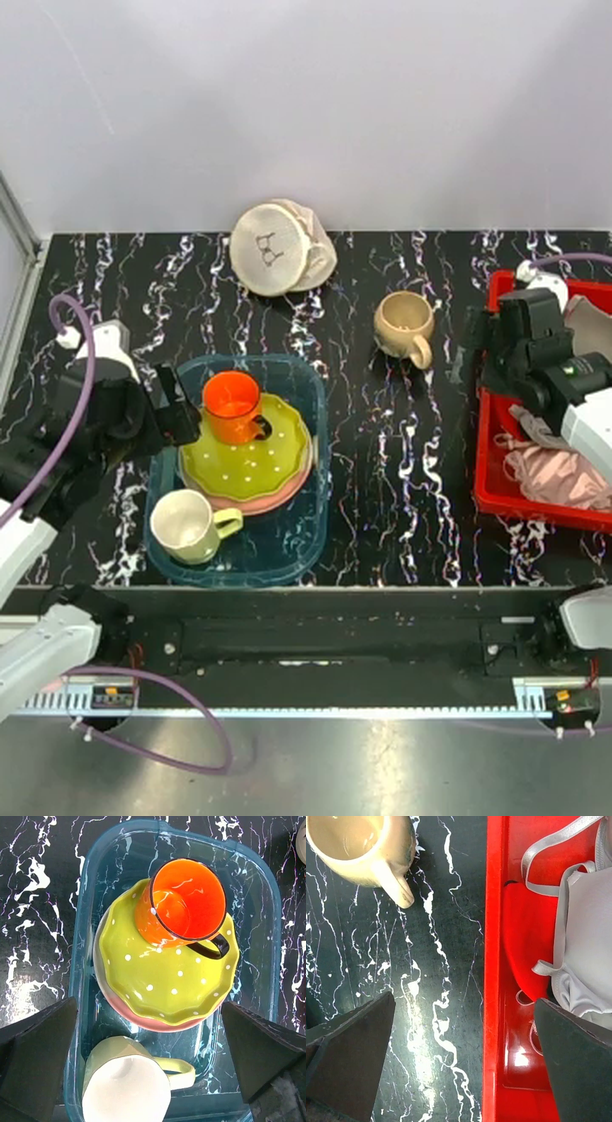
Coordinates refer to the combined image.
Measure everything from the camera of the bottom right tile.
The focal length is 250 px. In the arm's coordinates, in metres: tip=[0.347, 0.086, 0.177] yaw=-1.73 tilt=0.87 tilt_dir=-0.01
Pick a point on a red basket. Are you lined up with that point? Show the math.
Red basket: pixel (495, 943)
Where the gripper would land, going straight down: (486, 985)
Offset right in the image: about 0.015 m
Offset up in the image: about 0.044 m
Image right, in the arm's axes = (cos(yaw), sin(yaw)) = (cos(-1.73), sin(-1.73)) = (-0.159, -0.987)
Image up, in the arm's axes = (-sin(yaw), cos(yaw)) = (0.987, -0.159)
Move = offset right * image right + offset up * image up = 0.015 * (-0.159, -0.987) + 0.044 * (0.987, -0.159) = (0.041, -0.022) m
New position = tip + move = (0.347, 0.086) + (0.041, -0.022) = (0.388, 0.064) m
Distance to move = sqrt(0.041^2 + (-0.022)^2) = 0.047 m
Lined up (within 0.02 m)? 0.047 >= 0.02, so no
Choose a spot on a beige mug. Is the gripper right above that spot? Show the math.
Beige mug: pixel (363, 845)
Where the gripper would land, going straight down: (486, 985)
Offset right in the image: about -0.144 m
Offset up in the image: about 0.171 m
Image right, in the arm's axes = (cos(yaw), sin(yaw)) = (cos(-1.73), sin(-1.73)) = (-0.159, -0.987)
Image up, in the arm's axes = (-sin(yaw), cos(yaw)) = (0.987, -0.159)
Move = offset right * image right + offset up * image up = -0.144 * (-0.159, -0.987) + 0.171 * (0.987, -0.159) = (0.192, 0.115) m
New position = tip + move = (0.347, 0.086) + (0.192, 0.115) = (0.539, 0.201) m
Distance to move = sqrt(0.192^2 + 0.115^2) = 0.224 m
Lined up (within 0.02 m)? 0.224 >= 0.02, so no
